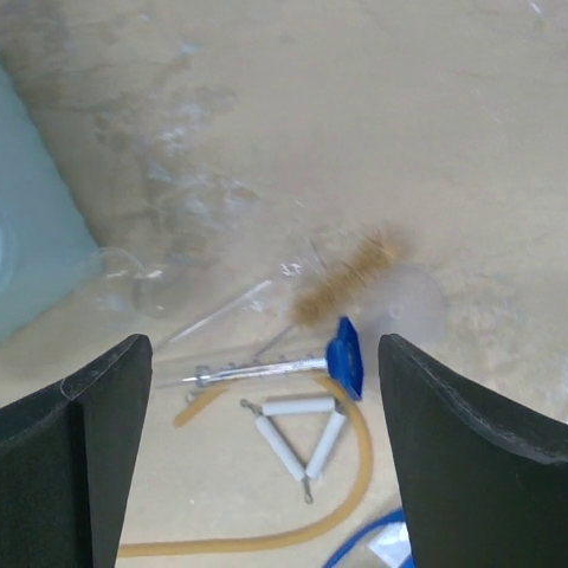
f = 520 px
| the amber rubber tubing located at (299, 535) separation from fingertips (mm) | 290 |
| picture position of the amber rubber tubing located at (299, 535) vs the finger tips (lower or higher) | lower |
